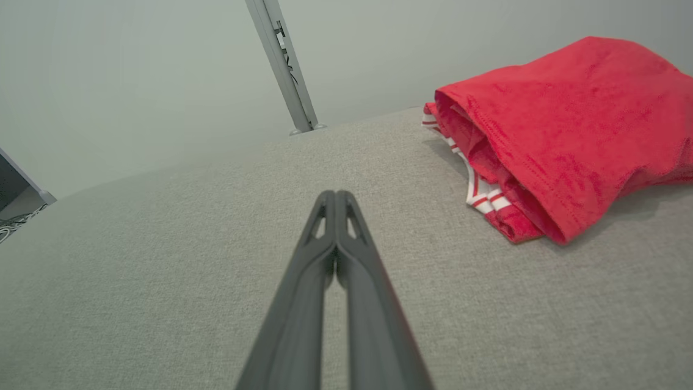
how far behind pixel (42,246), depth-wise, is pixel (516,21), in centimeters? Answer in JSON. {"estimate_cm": 19.6}
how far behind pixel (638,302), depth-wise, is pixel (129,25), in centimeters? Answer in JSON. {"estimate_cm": 47.0}
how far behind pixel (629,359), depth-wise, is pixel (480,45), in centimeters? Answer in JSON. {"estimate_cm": 47.9}
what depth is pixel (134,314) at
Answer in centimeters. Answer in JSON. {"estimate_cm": 25.6}
